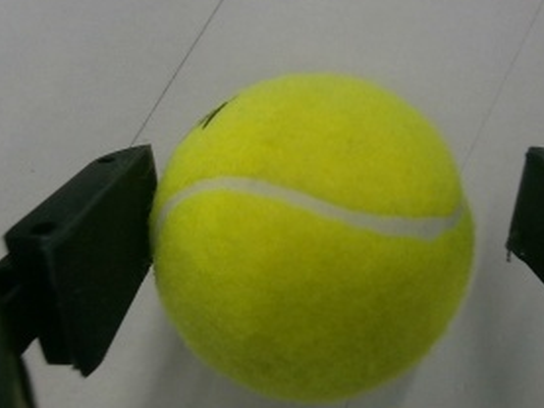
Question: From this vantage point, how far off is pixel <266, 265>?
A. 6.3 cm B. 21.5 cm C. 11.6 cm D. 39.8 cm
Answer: A

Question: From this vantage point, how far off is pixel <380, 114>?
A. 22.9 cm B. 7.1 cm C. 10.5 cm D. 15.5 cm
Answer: B

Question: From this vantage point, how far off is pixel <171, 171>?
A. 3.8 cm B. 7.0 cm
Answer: B

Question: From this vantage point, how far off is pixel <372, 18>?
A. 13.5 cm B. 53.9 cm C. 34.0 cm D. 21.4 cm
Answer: A

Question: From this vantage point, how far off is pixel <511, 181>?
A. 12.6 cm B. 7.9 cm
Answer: A

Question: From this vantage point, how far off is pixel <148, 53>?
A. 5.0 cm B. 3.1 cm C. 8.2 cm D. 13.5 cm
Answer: D

